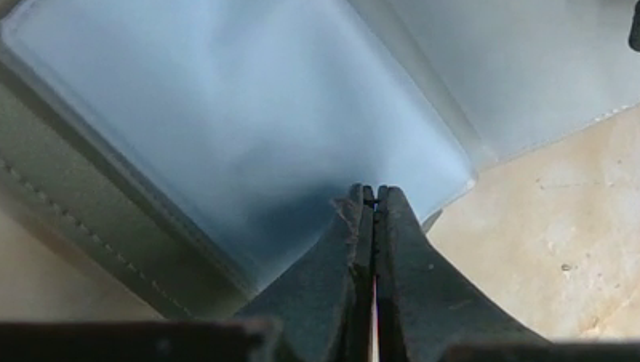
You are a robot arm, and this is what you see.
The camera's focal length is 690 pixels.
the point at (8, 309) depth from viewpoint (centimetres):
12.6
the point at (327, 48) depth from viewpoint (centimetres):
14.3
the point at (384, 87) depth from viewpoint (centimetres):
15.1
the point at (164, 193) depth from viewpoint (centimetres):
13.3
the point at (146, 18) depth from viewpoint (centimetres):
12.6
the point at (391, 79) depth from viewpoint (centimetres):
15.1
